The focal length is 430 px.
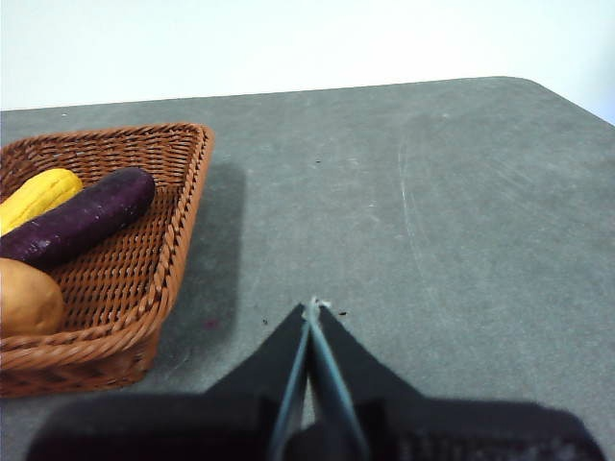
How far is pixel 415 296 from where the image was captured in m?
0.309

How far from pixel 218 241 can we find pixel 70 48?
49.3cm

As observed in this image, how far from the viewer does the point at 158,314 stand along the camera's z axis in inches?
8.47

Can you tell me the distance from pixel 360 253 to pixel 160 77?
0.515 meters

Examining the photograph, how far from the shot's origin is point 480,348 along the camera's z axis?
10.57 inches

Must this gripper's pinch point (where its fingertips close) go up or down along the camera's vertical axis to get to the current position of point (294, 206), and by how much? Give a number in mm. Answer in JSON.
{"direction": "up", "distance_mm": 48}

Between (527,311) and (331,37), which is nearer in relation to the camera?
(527,311)

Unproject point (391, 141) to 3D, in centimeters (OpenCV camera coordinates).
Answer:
(9.5, -10.9, 53.9)

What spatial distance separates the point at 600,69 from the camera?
747 millimetres

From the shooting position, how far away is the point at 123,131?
1.378 feet

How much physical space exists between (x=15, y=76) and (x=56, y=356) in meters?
0.660

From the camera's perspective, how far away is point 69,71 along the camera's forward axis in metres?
0.677

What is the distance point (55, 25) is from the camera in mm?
636

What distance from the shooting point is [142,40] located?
0.660m

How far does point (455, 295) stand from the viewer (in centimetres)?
30.7

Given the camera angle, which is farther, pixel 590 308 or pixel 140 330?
pixel 590 308

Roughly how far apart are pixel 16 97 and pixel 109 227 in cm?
52.0

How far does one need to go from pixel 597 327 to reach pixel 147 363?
280 mm

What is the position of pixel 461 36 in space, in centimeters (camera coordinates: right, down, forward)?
(23.5, -30.9, 70.0)

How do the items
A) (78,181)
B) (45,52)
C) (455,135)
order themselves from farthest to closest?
(45,52) → (455,135) → (78,181)

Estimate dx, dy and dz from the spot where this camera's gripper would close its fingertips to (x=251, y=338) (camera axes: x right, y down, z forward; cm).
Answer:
(-4.2, 4.6, 14.9)

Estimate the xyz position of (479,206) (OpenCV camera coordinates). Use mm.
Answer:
(152, -22, 404)

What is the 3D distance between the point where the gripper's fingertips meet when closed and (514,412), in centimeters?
8.2

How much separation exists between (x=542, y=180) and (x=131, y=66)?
1.989 ft

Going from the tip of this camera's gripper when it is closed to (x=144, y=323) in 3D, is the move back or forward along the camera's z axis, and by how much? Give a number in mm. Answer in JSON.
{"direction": "forward", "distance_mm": 75}

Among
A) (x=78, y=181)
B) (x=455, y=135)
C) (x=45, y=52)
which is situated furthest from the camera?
(x=45, y=52)

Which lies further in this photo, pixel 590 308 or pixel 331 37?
pixel 331 37
